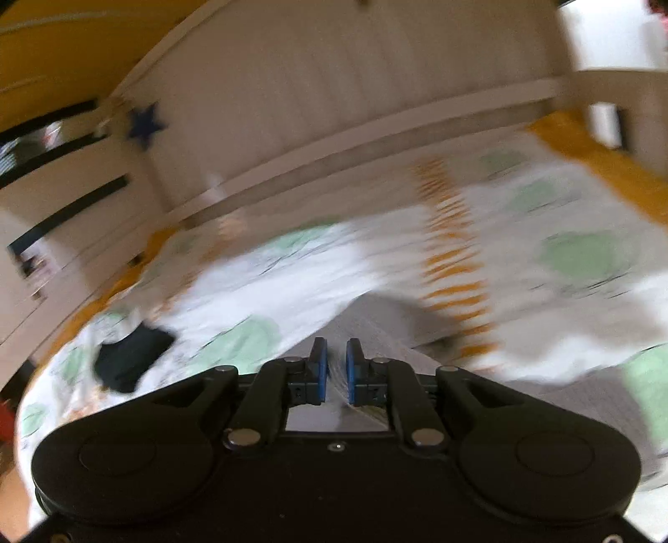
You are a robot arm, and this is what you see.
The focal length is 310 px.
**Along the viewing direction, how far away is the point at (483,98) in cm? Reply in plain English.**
81.8 cm.

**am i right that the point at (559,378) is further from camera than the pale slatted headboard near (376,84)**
no

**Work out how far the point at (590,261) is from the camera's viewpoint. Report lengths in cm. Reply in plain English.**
33.8 cm, roughly.

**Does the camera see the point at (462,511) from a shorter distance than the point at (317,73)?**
yes

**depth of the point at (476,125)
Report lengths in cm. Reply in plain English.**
Close to 89.3 cm.

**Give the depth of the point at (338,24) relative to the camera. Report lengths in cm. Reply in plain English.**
About 82.3 cm from the camera.

